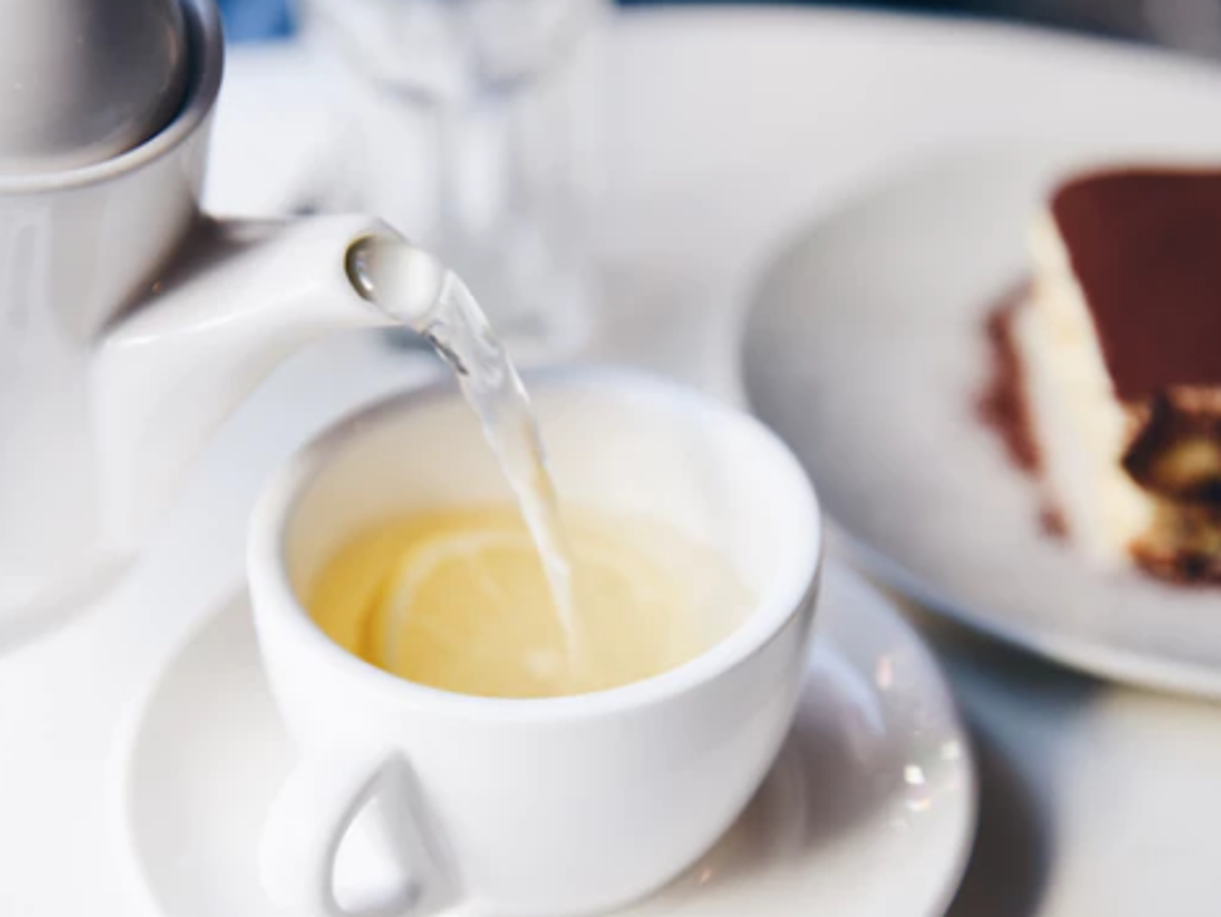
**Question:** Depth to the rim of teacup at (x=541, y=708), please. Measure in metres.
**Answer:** 0.360

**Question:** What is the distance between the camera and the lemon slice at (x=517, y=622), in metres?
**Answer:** 0.429

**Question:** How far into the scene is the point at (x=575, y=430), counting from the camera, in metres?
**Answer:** 0.439

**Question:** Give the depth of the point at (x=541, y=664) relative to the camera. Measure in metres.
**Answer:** 0.418

